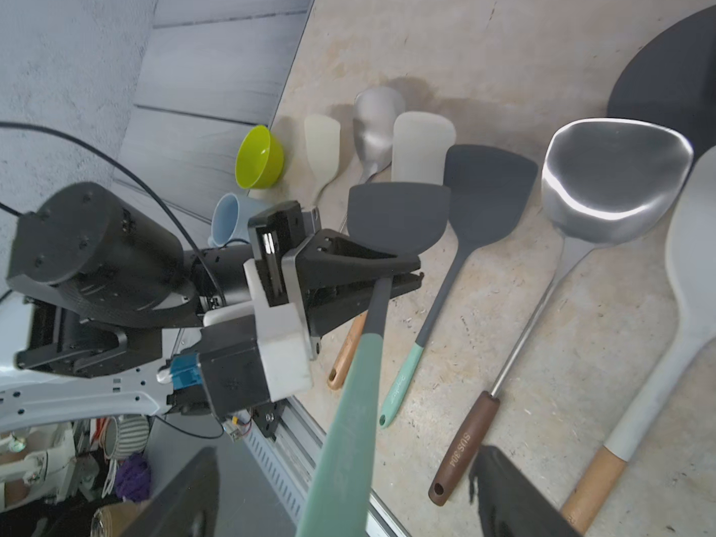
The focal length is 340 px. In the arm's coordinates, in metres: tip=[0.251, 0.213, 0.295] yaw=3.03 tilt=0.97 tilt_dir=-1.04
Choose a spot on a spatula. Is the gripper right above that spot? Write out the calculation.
Spatula: at (351, 405)
Going straight down, the gripper lands at: (561, 387)
Error right in the image ≈ -0.019 m
Error up in the image ≈ 0.008 m (measured in the arm's xy plane; from this camera angle, the point appears below the landing spot)
Image right, in the arm's axes = (cos(yaw), sin(yaw)) = (cos(3.03), sin(3.03)) = (-0.994, 0.111)
Image up, in the arm's axes = (-sin(yaw), cos(yaw)) = (-0.111, -0.994)
Move = error right × image right + error up × image up = -0.019 × (-0.994, 0.111) + 0.008 × (-0.111, -0.994) = (0.018, -0.010) m
New position = tip + move = (0.251, 0.213) + (0.018, -0.010) = (0.269, 0.203) m
Length of the move = √(0.018² + (-0.010)²) = 0.021 m
Lined up (within 0.02 m)? 0.021 ≥ 0.02, so no
